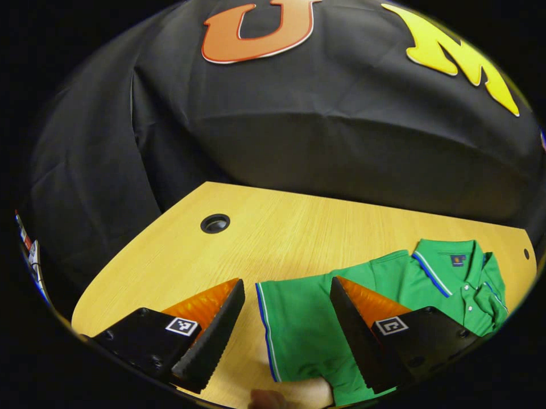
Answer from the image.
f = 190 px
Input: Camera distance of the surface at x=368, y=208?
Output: Around 12.0 inches.
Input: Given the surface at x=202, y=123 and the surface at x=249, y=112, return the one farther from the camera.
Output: The more distant is the surface at x=202, y=123.
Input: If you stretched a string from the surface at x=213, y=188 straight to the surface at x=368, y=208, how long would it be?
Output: It's about 13.1 inches.
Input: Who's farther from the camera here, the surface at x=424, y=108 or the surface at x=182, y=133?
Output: The surface at x=182, y=133 sits farther back.
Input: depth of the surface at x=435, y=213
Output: I'd say 10.9 inches.
